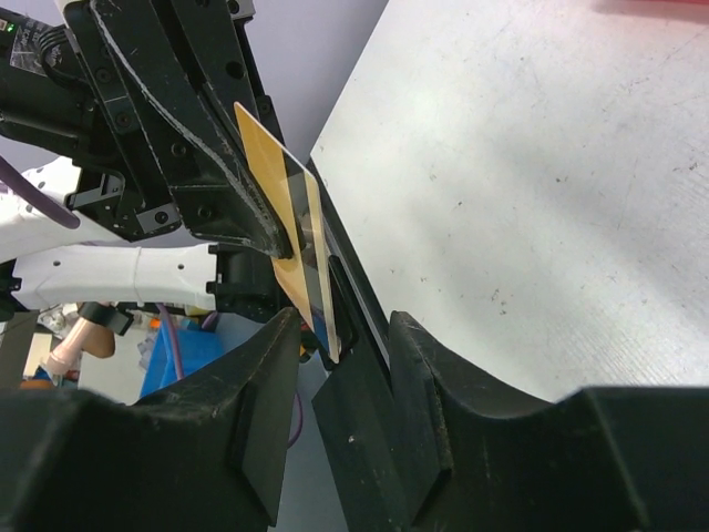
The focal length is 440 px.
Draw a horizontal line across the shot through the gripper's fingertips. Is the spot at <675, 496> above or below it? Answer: In the shot, the spot at <675, 496> is below the gripper's fingertips.
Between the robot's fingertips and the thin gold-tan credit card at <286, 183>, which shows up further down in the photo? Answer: The robot's fingertips are further down in the photo.
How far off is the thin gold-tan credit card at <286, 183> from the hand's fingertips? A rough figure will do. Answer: About 5 centimetres straight-line.
